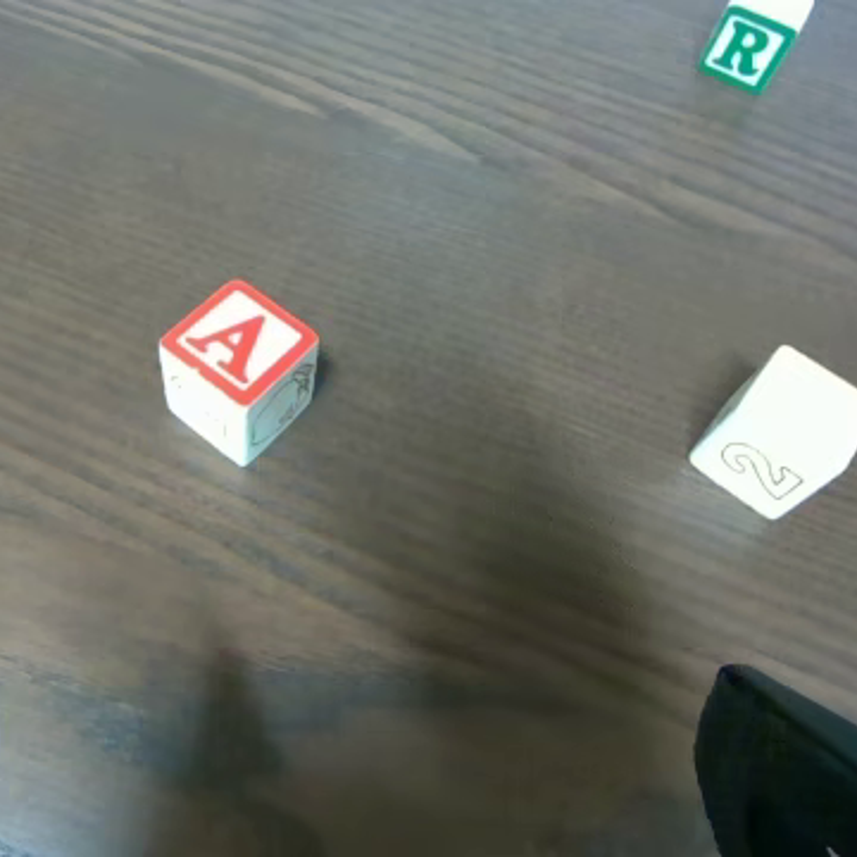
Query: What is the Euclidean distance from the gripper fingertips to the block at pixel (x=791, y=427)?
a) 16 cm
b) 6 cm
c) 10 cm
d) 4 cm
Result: a) 16 cm
